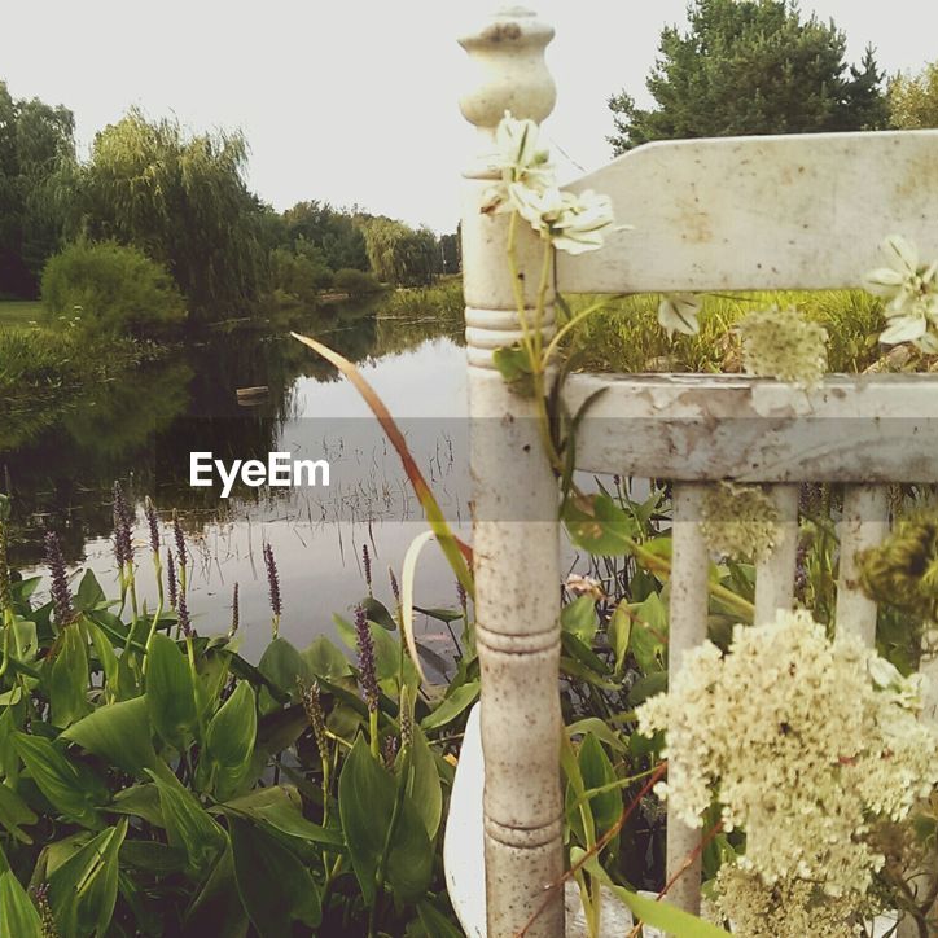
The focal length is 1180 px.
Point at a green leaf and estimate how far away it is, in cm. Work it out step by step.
Pixel: (364, 814)
Endpoints: (363, 746), (368, 902)
Size in pixels = √((368 - 363)² + (902 - 746)²) = 156 px
Physical size ≈ 18.0 cm
Distance = focal length · physical size / size in pixels = 1180 · 18.0 / 156 = 136.2 cm
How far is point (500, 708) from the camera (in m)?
1.099
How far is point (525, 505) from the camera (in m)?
1.063
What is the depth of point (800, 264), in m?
0.993
